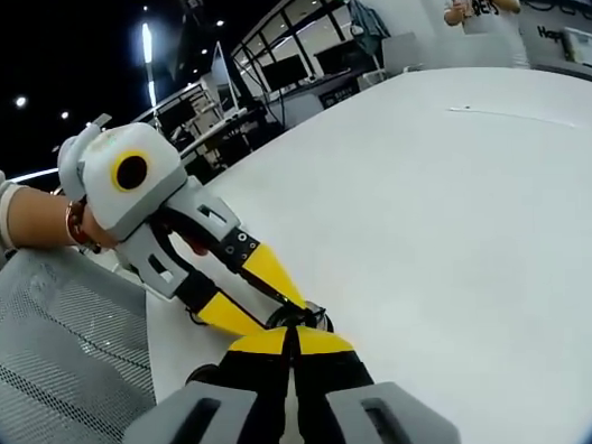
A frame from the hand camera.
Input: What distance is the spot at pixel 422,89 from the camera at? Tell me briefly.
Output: 51.6 cm, roughly.
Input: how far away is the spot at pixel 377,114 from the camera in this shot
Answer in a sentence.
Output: It's roughly 45.9 cm from the lens.
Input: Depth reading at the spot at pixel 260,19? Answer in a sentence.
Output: I'd estimate 332.4 cm.
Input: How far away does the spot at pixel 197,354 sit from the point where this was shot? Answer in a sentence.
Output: It's roughly 16.1 cm from the lens.
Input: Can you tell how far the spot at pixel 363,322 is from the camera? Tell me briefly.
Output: About 13.5 cm.
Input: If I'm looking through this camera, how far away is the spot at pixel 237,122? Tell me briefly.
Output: Somewhere near 69.0 cm.
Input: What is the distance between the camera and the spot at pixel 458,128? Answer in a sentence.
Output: It's roughly 27.1 cm from the lens.
